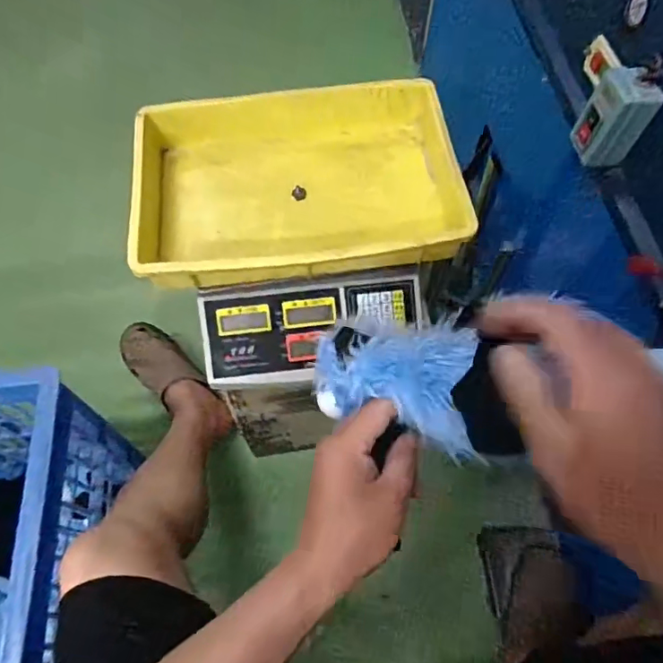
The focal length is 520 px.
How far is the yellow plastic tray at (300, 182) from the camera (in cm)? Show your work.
Edges: (128, 220), (465, 185)
Real size ≈ 40.0 cm
Size in pixels = √((465 − 128)² + (220 − 185)²) = 339 px
Distance = focal length × real size ÷ size in pixels = 520 × 40.0 ÷ 339 = 61.4 cm
